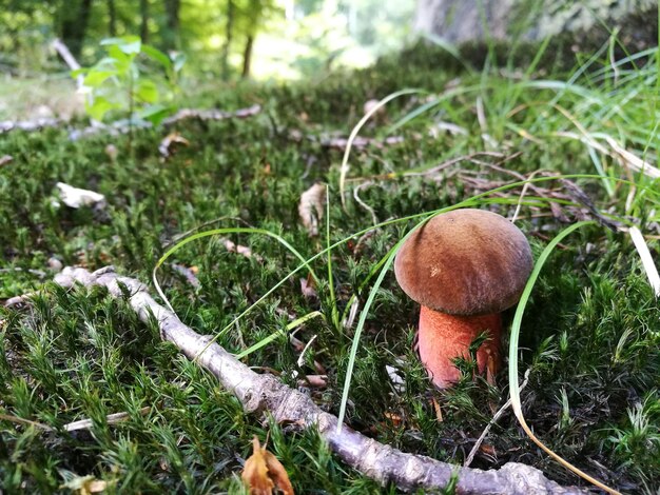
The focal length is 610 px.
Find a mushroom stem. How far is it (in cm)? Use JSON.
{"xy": [457, 343], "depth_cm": 34.6}
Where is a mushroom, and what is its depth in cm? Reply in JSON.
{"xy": [462, 286], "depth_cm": 31.8}
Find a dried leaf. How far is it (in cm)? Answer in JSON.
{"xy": [312, 208], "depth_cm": 43.8}
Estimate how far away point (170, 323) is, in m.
0.355
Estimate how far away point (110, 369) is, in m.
0.327
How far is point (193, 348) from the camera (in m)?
0.341
